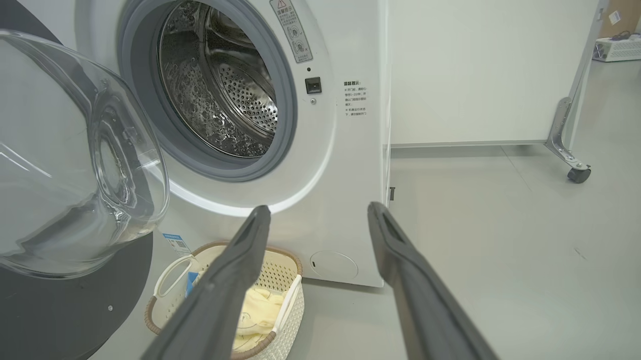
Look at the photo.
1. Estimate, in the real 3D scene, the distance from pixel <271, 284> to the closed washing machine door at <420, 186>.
not in this picture
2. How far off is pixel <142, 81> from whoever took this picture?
42.5 cm
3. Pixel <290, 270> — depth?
52.3 cm
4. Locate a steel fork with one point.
can't see any steel fork
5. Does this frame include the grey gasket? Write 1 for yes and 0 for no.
1
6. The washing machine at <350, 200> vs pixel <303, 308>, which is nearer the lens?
the washing machine at <350, 200>
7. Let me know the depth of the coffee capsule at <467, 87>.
coffee capsule not visible
